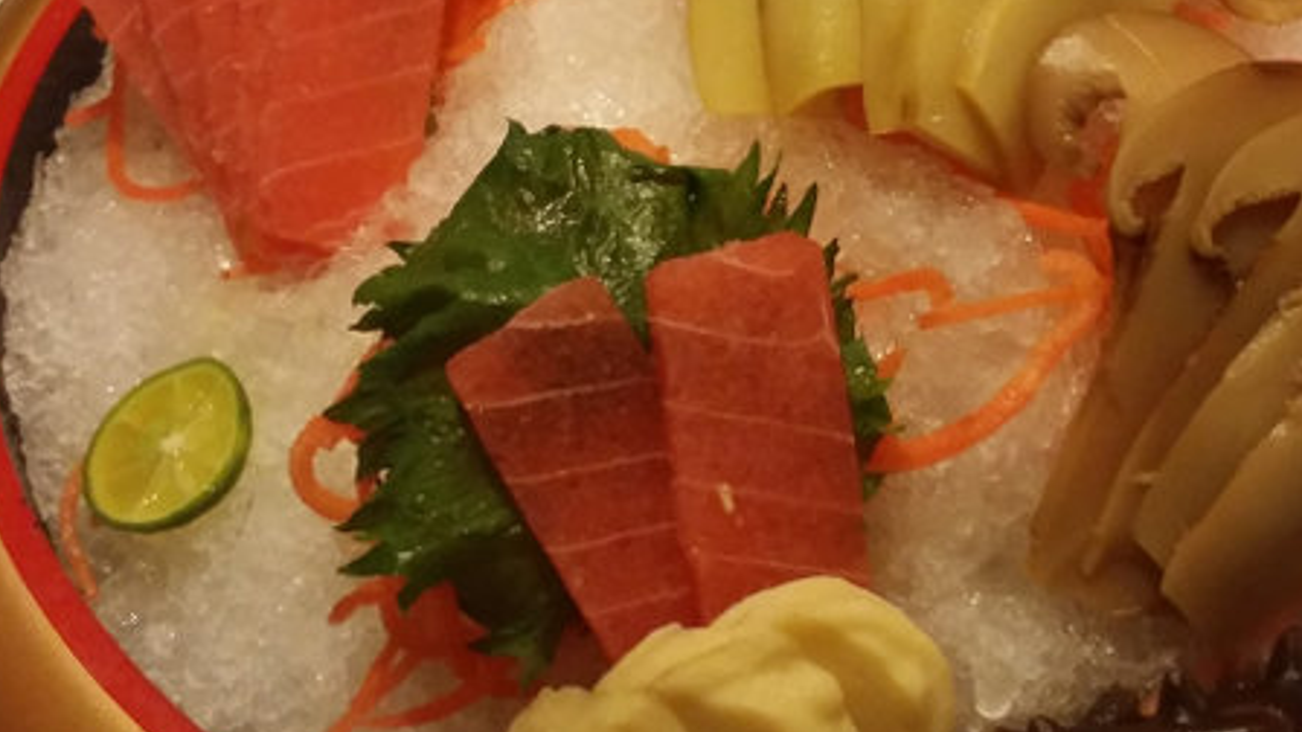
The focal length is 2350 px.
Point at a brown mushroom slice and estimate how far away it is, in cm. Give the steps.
Position in the image: (1155, 306)
Opposite edges: (1059, 591), (1239, 68)
Size in pixels = √((1239 − 1059)² + (591 − 68)²) = 553 px
Actual size ≈ 8.6 cm
Depth = focal length × actual size / size in pixels = 2350 × 8.6 / 553 = 36.5 cm
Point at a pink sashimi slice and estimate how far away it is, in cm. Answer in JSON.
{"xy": [353, 1], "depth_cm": 43.6}
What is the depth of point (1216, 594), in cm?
35.6
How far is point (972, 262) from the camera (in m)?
0.406
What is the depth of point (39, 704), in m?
0.357
